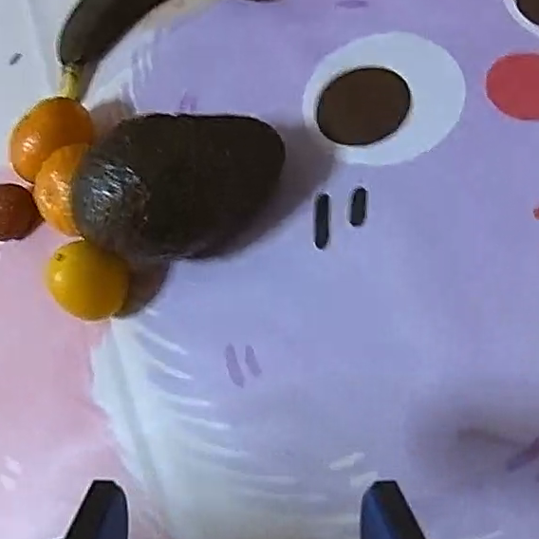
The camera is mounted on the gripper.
To reach the dark avocado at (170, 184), the yellow fruit at (85, 278) would have to move horizontally in the image, toward the right.
The vertical direction in the picture that takes the yellow fruit at (85, 278) to the dark avocado is up.
